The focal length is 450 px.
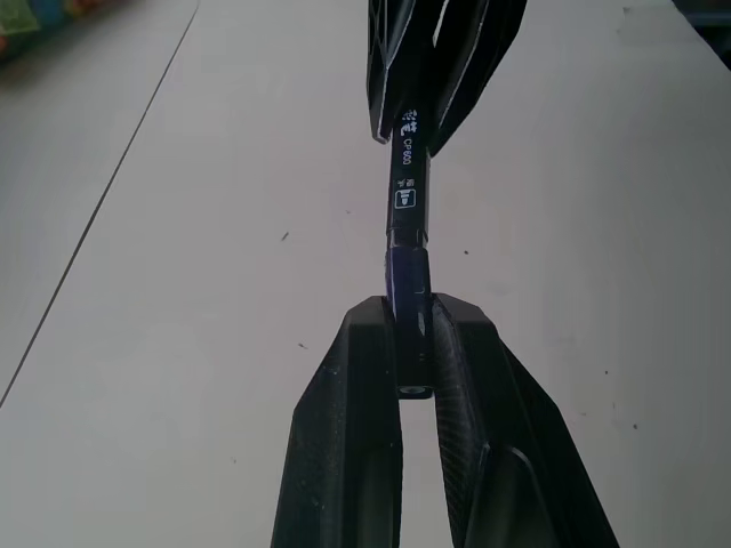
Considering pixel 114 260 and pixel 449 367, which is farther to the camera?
pixel 114 260

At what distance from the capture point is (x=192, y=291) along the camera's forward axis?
204mm

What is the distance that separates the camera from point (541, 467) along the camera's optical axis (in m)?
0.06

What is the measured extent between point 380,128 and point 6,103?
0.32m

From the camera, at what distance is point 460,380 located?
0.07 metres

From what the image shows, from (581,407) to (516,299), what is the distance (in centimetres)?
5.0

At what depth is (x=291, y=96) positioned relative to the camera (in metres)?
0.29

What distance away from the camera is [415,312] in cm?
9.6

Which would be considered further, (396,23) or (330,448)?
(396,23)

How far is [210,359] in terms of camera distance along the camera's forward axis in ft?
0.61

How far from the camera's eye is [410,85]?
10.8 cm

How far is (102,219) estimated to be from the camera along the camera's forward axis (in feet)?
0.77

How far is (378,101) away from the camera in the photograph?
0.359ft

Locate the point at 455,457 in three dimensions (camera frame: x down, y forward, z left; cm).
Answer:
(2.9, 7.1, -1.4)

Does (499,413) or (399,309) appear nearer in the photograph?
(499,413)

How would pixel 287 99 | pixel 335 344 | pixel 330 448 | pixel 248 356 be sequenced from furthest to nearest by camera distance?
pixel 287 99 → pixel 248 356 → pixel 335 344 → pixel 330 448

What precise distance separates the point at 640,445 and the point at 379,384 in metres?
0.14

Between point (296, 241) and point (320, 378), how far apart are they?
14.9cm

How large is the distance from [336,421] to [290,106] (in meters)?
0.25

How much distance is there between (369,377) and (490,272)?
145 mm

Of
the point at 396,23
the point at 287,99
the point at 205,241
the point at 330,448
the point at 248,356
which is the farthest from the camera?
the point at 287,99

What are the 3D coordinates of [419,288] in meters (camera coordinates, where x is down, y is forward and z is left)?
(0.002, 0.098, -0.012)

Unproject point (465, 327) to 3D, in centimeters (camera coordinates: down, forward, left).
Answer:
(0.9, 7.8, -1.7)
